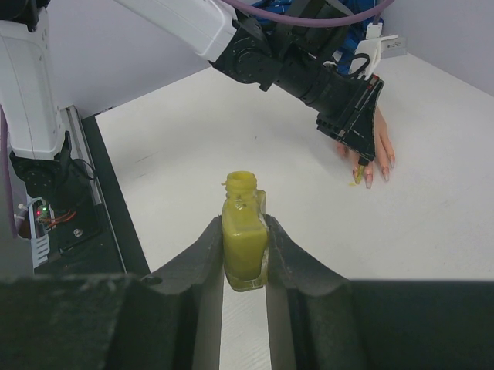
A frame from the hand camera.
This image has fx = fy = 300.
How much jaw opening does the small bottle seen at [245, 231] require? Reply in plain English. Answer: It measures about 17mm.
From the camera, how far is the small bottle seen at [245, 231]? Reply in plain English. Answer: It's about 110mm away.
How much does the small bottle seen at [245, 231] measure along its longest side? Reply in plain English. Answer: About 47mm.
